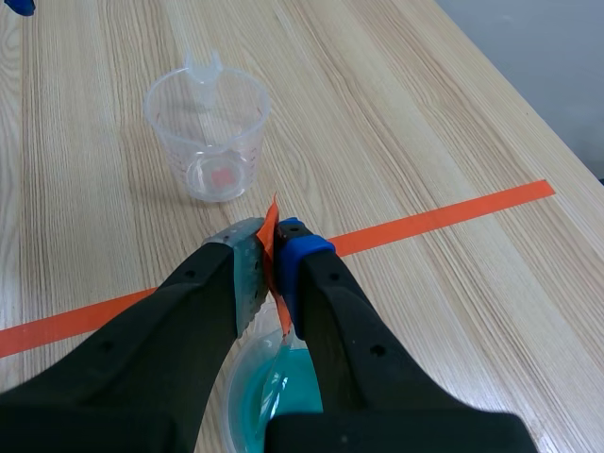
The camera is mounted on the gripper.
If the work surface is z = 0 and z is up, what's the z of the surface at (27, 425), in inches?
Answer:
9.3
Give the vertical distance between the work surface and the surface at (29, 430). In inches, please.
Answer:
9.3
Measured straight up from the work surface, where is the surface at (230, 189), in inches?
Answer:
0.6
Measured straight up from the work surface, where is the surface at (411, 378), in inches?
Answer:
9.0
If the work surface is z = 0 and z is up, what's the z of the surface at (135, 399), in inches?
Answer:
8.6
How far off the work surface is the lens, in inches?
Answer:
11.5
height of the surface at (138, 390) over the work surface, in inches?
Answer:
8.6
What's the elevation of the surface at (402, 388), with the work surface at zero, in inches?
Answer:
9.0
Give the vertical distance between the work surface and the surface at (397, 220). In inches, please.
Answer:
0.0
